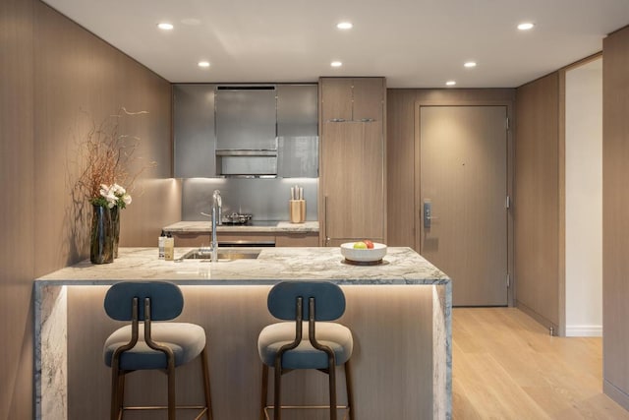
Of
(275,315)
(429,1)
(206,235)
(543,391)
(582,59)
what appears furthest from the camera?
(206,235)

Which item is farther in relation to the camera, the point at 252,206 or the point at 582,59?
the point at 252,206

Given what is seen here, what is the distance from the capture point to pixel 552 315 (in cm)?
510

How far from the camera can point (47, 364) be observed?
9.35 feet

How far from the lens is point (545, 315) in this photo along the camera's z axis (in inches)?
206

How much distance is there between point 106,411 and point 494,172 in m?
4.58

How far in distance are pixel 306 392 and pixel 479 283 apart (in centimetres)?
355

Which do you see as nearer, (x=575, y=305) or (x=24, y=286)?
(x=24, y=286)

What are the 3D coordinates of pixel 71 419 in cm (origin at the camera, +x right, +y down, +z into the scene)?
(-136, 117, 301)

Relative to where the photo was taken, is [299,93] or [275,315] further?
[299,93]

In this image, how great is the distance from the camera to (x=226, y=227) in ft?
17.4

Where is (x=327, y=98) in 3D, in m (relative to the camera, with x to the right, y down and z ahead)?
(0.13, -1.08, 5.21)

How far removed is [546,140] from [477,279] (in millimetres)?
1717

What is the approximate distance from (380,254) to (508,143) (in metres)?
3.46

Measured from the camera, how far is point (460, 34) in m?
3.73

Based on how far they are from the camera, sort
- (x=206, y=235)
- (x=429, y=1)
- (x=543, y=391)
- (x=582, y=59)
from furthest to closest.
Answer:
(x=206, y=235), (x=582, y=59), (x=543, y=391), (x=429, y=1)

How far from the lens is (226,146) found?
5.57 m

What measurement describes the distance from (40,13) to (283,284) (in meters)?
2.03

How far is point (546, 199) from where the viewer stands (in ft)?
17.0

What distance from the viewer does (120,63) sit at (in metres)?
4.11

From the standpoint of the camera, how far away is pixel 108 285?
9.19 feet

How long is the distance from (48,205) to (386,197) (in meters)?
3.41

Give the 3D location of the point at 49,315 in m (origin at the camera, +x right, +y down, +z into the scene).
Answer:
(-1.41, 0.56, 2.86)
